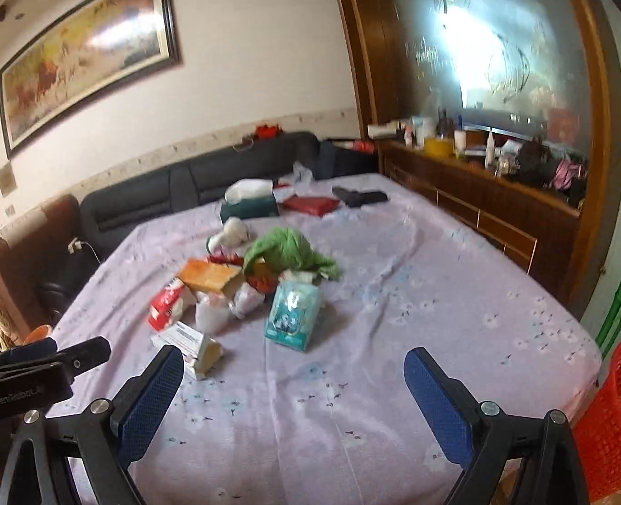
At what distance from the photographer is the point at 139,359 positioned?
312mm

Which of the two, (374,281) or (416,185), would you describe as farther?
(416,185)

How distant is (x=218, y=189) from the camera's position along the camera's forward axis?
5.338 ft

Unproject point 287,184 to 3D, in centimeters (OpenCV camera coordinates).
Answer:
(-12.6, -38.8, 154.2)

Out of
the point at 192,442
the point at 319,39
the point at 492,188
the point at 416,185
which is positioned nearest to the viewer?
the point at 192,442

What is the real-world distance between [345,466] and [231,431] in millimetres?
115

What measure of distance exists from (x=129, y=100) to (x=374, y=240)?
6.531 ft

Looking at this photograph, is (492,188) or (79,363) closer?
(79,363)

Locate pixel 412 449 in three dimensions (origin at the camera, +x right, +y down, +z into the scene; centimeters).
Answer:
(9.1, 16.7, 18.4)

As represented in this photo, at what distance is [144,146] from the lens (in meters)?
1.64

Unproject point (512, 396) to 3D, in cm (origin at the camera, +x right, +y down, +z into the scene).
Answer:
(21.3, 14.3, 20.2)

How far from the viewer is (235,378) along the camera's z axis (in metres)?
0.28

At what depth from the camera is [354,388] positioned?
0.842 feet

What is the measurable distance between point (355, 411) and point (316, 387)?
50 mm

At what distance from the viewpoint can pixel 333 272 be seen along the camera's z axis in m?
0.43

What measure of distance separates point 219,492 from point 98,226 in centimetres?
203.3

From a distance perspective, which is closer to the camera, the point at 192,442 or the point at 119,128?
the point at 192,442

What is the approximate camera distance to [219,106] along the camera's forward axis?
163.7 cm

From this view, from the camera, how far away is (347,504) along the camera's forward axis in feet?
0.49

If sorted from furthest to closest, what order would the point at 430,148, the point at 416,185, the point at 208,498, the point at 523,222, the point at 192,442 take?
the point at 416,185
the point at 430,148
the point at 523,222
the point at 192,442
the point at 208,498

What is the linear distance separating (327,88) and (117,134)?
155.3 centimetres

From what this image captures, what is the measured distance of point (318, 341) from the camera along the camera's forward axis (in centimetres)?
32.3

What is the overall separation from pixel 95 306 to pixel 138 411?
544 millimetres
